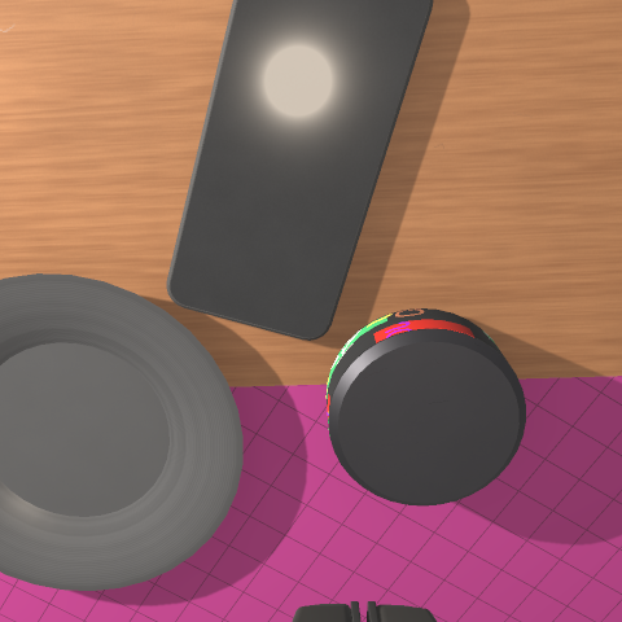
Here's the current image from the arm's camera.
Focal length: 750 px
Q: Is my end effector aligned on the can inside 4.7 cm? True or false?
A: False.
Q: Could you work out the full three-part move from my fingertips to the phone (cm)? Round it.
A: Left 1 cm; up 3 cm; forward 24 cm.
Q: whats the distance to the plate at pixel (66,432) from the gripper fingers
(Unit: cm) Round it.
A: 29 cm.
